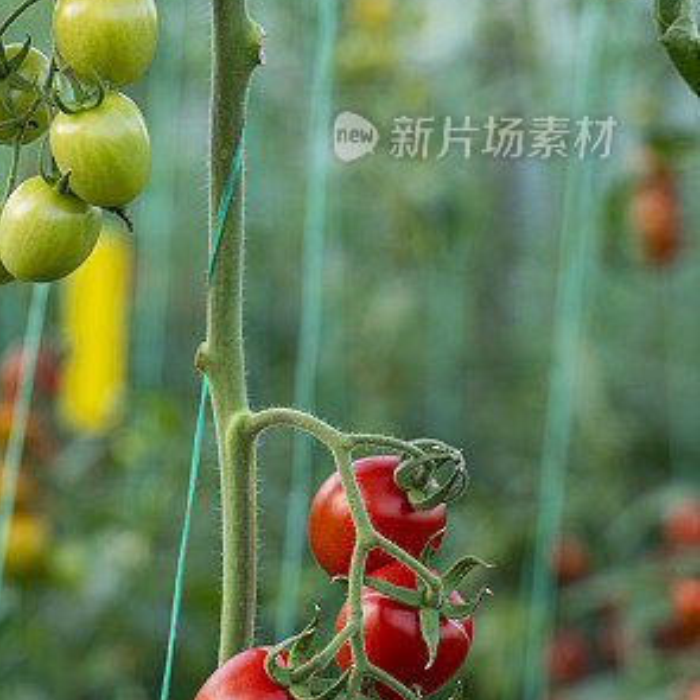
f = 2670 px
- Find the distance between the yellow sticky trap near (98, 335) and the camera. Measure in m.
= 1.96
